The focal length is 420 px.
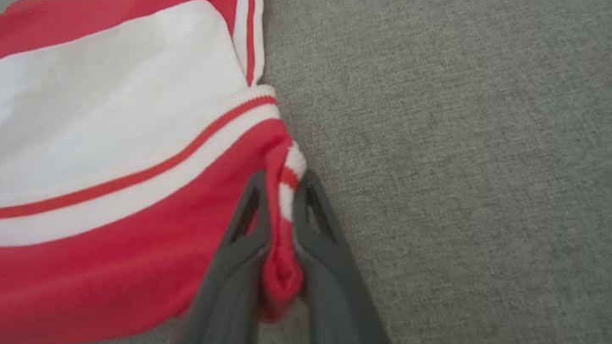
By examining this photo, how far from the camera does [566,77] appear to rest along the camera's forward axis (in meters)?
0.128

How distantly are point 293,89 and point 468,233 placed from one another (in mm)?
82

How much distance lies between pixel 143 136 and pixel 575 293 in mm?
138

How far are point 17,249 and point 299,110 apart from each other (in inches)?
4.13

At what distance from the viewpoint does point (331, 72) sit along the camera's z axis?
0.512 feet

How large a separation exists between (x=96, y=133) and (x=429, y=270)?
130 millimetres

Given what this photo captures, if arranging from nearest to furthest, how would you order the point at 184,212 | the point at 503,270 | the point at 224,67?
the point at 503,270 < the point at 184,212 < the point at 224,67

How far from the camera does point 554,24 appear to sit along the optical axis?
142mm

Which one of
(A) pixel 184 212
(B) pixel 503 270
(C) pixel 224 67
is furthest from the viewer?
(C) pixel 224 67

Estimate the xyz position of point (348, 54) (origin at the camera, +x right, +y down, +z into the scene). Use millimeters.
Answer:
(16, -45, 159)

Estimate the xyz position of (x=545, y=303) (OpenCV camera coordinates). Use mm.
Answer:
(55, 30, 95)

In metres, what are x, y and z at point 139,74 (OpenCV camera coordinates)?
(-0.069, -0.041, 0.171)

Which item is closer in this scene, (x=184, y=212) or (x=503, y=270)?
(x=503, y=270)

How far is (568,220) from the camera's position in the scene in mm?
104

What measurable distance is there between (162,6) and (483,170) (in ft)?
0.541

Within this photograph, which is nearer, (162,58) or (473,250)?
(473,250)

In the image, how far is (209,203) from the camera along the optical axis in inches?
4.89

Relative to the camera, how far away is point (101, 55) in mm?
174

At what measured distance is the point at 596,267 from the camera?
9.6 cm

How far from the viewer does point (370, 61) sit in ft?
0.505

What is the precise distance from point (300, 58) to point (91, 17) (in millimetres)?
128

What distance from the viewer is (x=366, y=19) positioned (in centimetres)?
16.8

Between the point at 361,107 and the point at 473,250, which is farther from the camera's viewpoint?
the point at 361,107
